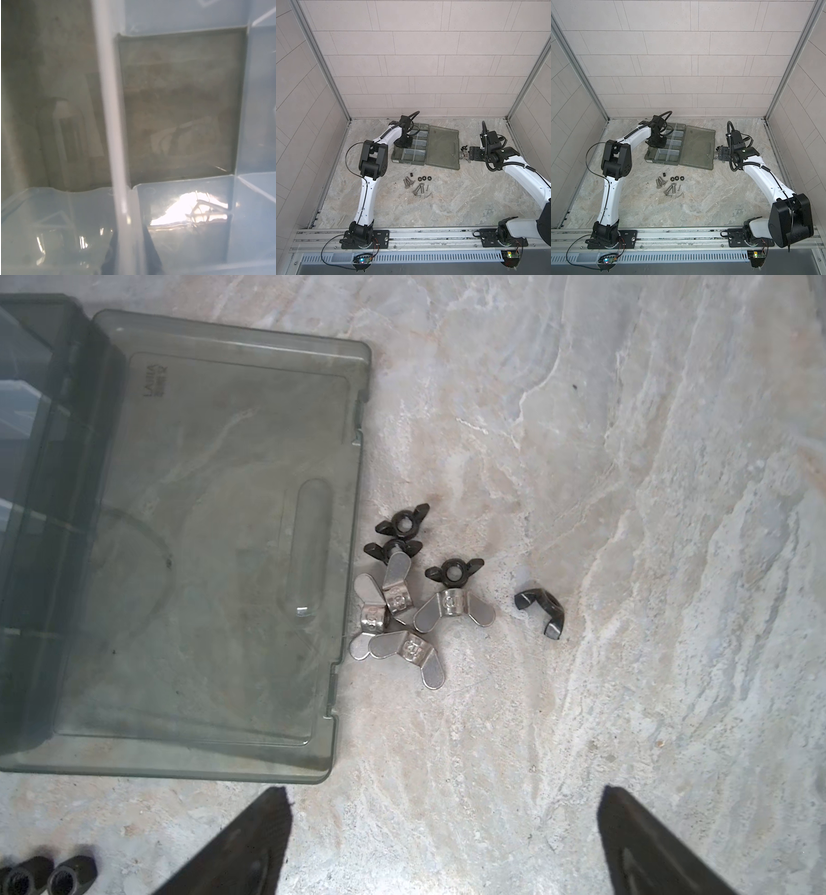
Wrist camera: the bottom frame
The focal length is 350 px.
Input: How much further along its pointing direction must the tool tip go to reach the level of the lid at x=206, y=545? Answer in cm. Format: JSON
Output: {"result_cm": 19}
Input: For the lid at x=206, y=545, what's the left/right correction for the gripper? Answer in cm. Format: JSON Count right as positive.
Output: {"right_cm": -18}
